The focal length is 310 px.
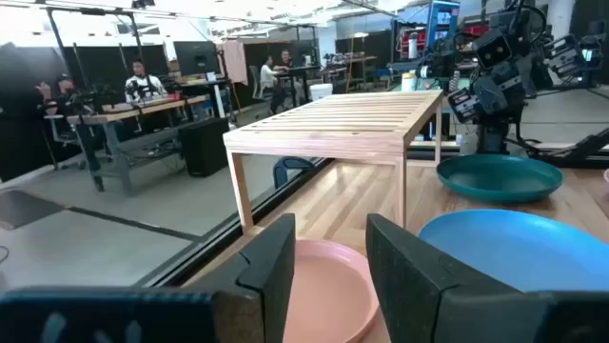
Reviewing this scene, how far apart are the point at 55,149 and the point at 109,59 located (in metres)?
1.284

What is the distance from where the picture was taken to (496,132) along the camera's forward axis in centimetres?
64.9

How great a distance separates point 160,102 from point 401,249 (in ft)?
12.187

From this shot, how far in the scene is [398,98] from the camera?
594 millimetres

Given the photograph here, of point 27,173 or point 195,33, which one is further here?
point 195,33

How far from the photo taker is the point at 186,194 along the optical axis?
121.80 inches

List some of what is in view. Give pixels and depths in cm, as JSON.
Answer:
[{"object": "dark green plate", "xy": [500, 176], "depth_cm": 60.0}, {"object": "peach plate", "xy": [327, 292], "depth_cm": 35.9}]

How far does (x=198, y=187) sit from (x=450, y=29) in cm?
296.8

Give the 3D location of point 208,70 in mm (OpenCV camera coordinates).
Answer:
(-1225, -1290, 3846)

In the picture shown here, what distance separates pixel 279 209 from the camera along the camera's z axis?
58.4 cm

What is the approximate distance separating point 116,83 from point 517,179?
4291 mm

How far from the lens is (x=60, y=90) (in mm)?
3578

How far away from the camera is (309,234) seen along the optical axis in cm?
48.5

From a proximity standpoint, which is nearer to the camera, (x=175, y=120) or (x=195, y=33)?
(x=175, y=120)

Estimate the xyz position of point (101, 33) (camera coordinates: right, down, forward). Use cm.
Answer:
(-246.5, -168.2, 365.7)

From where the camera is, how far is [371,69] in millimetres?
4789

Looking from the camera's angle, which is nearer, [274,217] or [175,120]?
[274,217]

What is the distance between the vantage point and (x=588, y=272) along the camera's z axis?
1.061 feet
